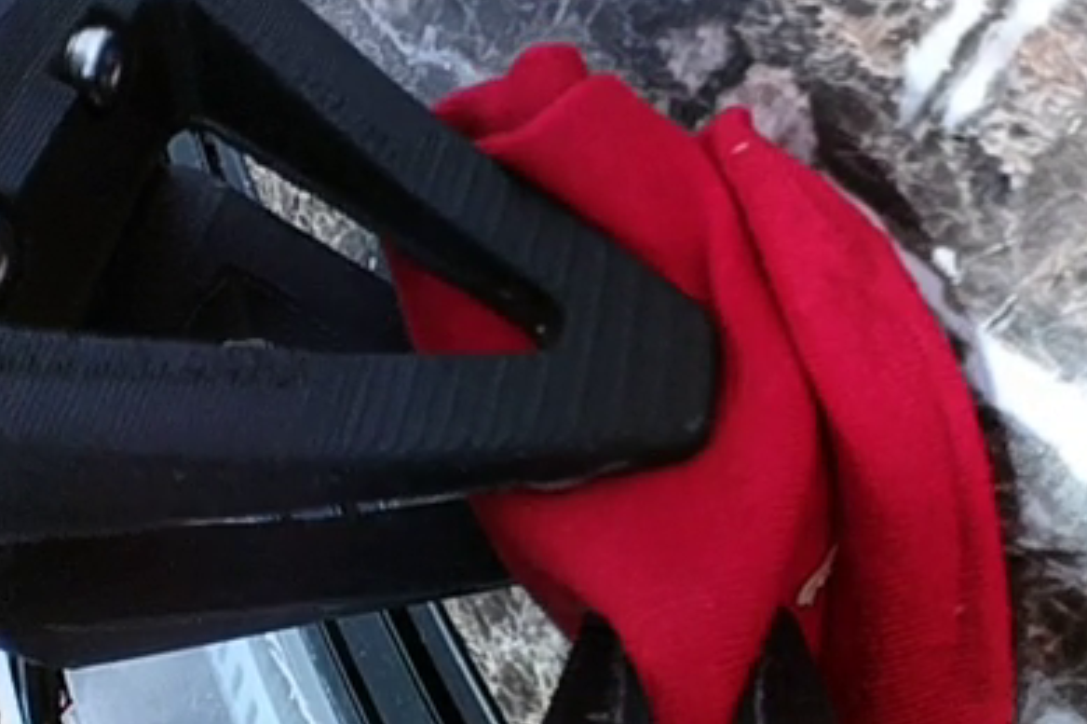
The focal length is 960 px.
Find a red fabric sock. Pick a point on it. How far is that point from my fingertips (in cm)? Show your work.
Where the fingertips would meet: pixel (689, 659), depth ≈ 8.1 cm
Red fabric sock: pixel (836, 498), depth ≈ 8.4 cm
Ahead = object depth − fingertip depth = 8.4 − 8.1 = 0.3 cm
Right of the fingertips ≈ 1.3 cm
Down from the fingertips ≈ -1.4 cm
Distance = √(ahead² + right² + down²) = √(0.3² + 1.3² + (-1.4)²) = 1.9 cm
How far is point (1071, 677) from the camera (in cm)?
7.6
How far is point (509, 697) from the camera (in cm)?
13.8
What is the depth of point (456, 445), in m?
0.067
